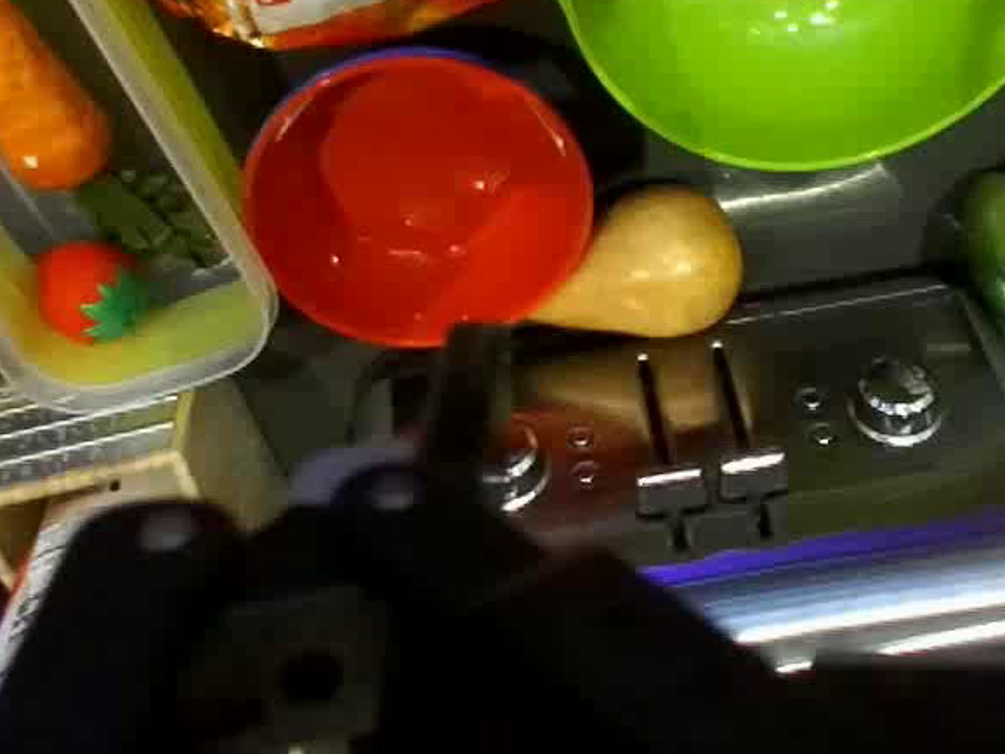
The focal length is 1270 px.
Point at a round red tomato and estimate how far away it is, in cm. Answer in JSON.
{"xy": [77, 287], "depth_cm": 52.2}
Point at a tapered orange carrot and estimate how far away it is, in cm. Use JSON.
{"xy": [6, 49], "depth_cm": 46.3}
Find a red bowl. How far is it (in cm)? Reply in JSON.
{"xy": [413, 181], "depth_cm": 54.8}
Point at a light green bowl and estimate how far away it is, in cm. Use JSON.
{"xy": [795, 82], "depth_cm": 51.1}
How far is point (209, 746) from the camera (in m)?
0.106
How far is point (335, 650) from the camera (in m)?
0.113
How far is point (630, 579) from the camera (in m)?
0.096
